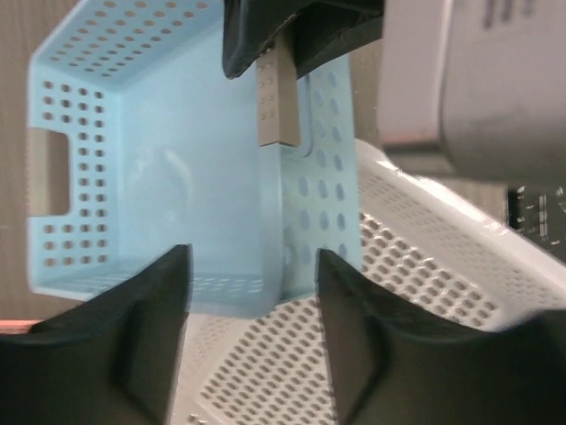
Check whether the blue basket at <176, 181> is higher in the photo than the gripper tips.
Yes.
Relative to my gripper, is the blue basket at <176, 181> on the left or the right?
Left.
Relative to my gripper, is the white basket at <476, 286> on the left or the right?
Right.
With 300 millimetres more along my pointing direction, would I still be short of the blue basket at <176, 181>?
No.
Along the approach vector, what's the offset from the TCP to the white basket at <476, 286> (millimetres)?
~91 millimetres.
